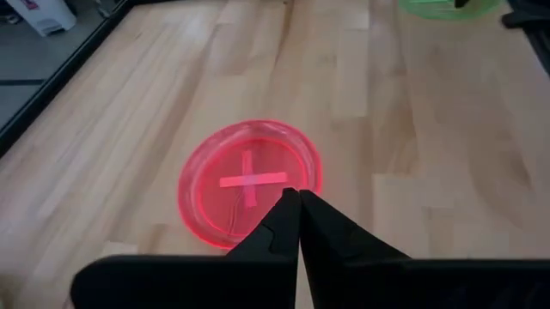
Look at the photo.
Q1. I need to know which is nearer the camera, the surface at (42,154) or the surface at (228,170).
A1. surface at (228,170)

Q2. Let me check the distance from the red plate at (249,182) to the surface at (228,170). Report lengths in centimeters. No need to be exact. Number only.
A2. 3

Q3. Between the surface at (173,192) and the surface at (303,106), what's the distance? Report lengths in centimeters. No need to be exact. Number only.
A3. 19

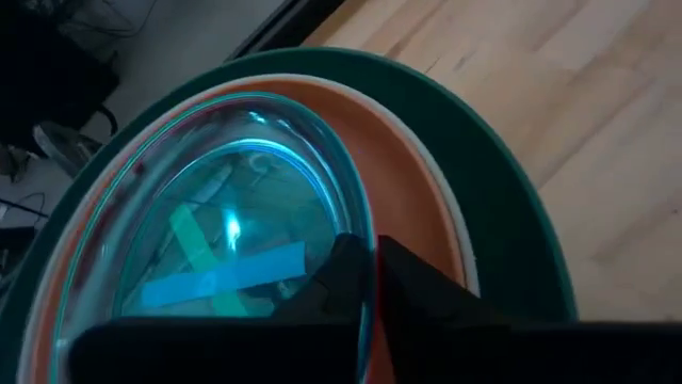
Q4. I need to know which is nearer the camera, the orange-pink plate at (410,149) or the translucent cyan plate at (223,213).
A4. orange-pink plate

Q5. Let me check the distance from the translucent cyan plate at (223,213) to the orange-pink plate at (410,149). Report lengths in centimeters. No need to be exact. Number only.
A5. 9

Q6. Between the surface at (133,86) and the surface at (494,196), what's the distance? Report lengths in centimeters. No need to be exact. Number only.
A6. 196

